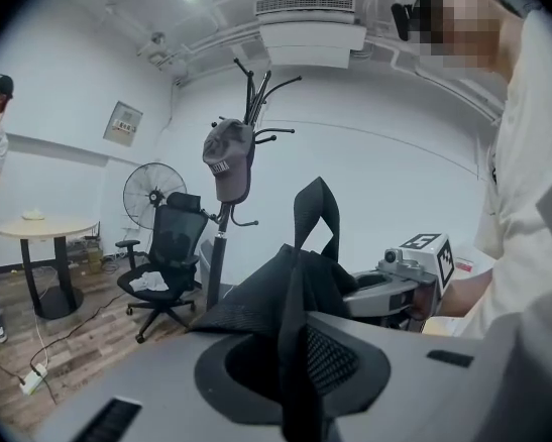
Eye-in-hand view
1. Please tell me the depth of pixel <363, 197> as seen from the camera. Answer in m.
1.30m
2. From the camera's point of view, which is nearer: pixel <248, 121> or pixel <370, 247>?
Pixel <248, 121>
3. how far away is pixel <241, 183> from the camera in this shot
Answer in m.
0.51m
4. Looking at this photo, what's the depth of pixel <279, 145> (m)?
1.58m
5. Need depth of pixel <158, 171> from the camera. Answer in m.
1.60m
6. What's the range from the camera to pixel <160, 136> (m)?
2.19m
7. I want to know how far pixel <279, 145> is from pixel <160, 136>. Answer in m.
2.26m
